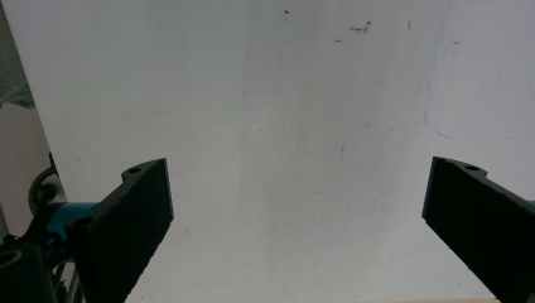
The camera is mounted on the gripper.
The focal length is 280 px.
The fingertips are eleven centimetres off the table.
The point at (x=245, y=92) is zero centimetres above the table.
